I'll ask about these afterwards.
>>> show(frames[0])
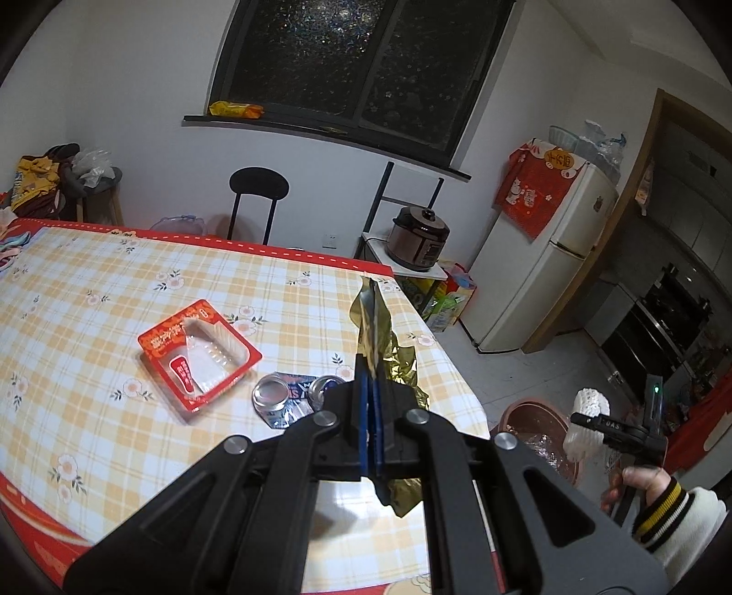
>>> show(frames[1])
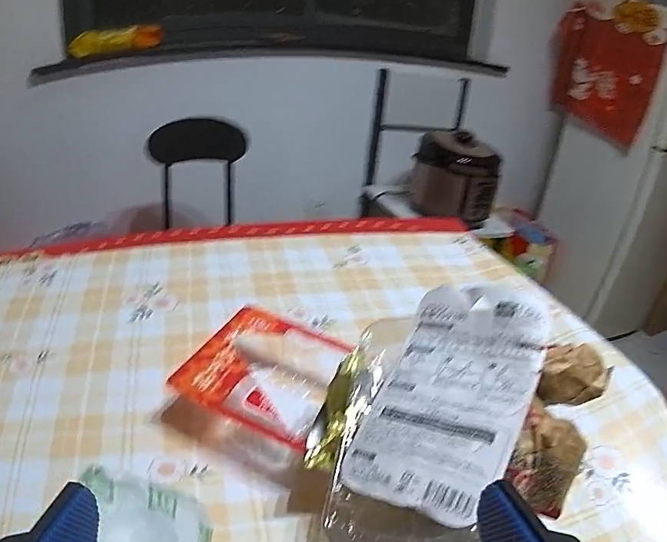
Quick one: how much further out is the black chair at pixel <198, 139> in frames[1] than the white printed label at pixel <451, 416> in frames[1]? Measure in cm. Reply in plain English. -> Just about 80.0 centimeters.
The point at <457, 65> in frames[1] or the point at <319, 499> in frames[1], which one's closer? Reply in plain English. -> The point at <319, 499> in frames[1] is closest.
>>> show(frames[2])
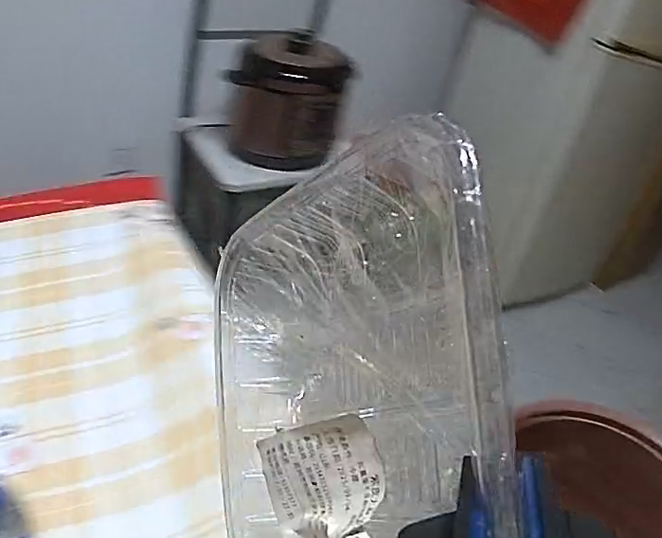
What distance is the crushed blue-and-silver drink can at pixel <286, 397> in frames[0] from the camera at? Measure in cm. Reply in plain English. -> Maybe 33.3 centimeters.
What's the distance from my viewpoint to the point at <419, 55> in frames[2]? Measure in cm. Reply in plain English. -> 175.6 centimeters or so.
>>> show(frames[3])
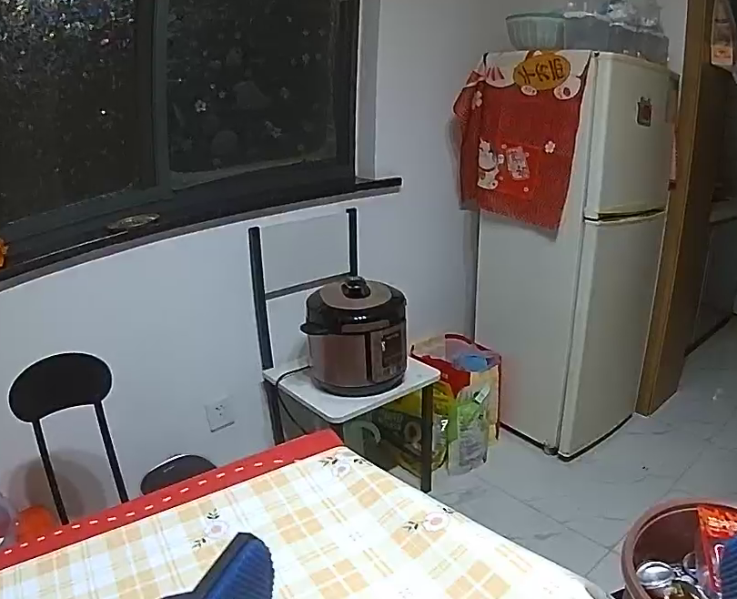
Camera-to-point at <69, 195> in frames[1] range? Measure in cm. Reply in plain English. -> Estimated at 126.2 centimeters.
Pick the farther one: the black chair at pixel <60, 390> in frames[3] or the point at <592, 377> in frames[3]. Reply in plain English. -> The point at <592, 377> in frames[3] is further away.
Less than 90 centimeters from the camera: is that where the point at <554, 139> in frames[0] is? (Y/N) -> N
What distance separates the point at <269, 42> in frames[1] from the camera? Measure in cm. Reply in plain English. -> Estimated at 129.7 centimeters.
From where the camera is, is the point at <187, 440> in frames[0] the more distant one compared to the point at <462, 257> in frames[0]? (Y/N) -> N
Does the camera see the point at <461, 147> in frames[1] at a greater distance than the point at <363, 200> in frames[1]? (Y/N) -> N
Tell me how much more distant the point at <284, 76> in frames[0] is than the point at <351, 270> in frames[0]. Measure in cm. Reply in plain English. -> It's 35.8 centimeters farther away.
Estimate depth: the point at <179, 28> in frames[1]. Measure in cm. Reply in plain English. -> I'd estimate 125.8 centimeters.
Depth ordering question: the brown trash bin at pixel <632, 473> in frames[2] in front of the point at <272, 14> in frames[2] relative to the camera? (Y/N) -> Y
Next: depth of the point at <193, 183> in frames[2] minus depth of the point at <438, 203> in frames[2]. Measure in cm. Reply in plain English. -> Roughly 140.3 centimeters farther from the camera.
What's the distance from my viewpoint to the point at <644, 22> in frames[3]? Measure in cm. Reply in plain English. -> The depth is 149.8 centimeters.
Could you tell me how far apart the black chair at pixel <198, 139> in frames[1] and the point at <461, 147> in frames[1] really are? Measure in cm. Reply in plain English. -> Straight line: 76.0 centimeters.
